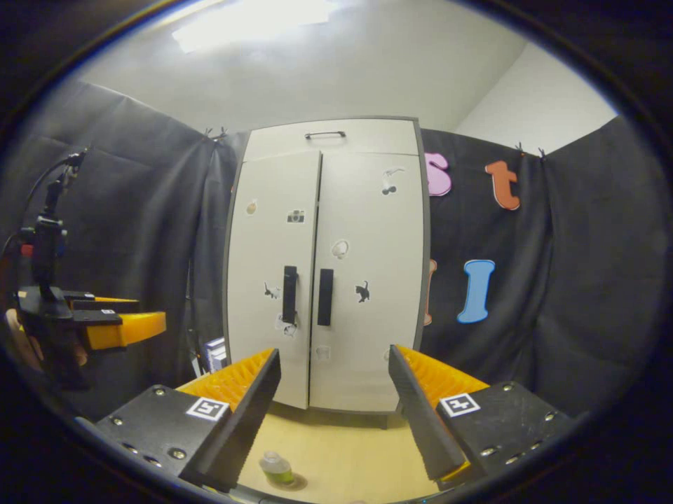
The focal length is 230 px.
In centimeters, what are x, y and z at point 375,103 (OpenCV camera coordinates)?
(36.8, -157.3, 163.8)

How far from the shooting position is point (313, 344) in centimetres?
50.7

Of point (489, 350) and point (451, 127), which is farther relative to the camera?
point (451, 127)

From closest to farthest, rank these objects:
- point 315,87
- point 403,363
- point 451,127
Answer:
point 403,363, point 315,87, point 451,127

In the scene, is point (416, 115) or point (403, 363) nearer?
point (403, 363)

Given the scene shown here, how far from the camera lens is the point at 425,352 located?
83.4cm

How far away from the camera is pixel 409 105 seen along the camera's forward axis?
1.612 metres

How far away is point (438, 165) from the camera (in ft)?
2.748

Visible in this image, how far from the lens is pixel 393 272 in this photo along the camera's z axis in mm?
502

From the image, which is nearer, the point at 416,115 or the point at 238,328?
the point at 238,328

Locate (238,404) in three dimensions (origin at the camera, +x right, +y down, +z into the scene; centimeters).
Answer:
(-4.5, 7.9, 7.3)

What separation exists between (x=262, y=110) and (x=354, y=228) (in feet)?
6.784

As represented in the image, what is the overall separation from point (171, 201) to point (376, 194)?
804 millimetres

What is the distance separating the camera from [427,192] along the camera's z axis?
506mm

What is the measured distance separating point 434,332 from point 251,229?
2.721 feet

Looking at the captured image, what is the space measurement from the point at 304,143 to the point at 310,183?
6.58 inches

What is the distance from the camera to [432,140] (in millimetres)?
850

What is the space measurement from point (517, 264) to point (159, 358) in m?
1.674

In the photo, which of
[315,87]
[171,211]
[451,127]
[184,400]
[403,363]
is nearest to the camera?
[184,400]

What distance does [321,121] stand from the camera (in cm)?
56.5

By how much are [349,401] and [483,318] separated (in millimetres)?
703

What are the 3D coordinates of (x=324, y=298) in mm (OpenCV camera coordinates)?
(-26, 118, 491)

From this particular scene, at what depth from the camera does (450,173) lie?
82.9 centimetres
